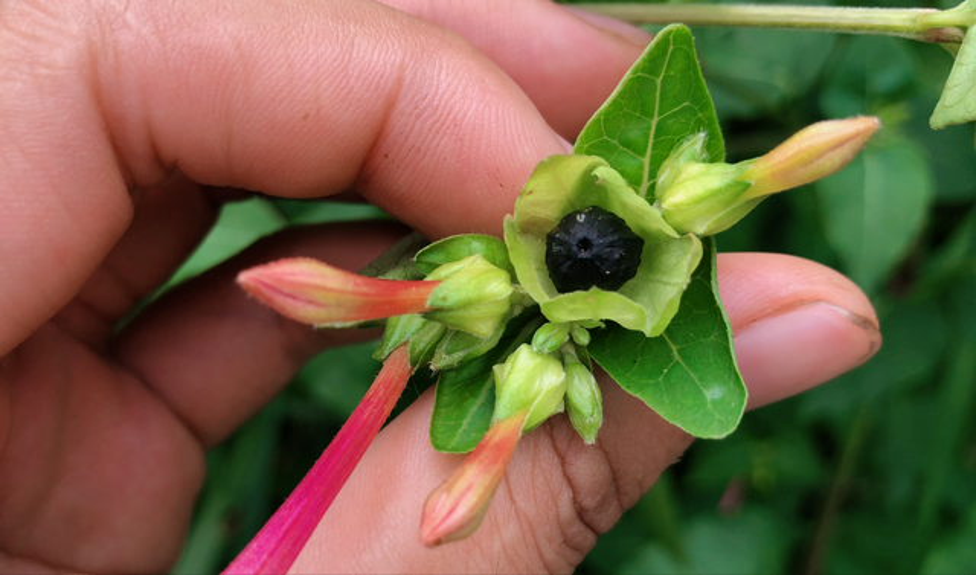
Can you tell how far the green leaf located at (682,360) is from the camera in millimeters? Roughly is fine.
86

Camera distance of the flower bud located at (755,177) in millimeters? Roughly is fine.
79

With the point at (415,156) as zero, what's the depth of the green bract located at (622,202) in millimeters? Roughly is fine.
-29

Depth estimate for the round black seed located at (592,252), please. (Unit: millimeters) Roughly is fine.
83

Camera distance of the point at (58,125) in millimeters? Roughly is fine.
98

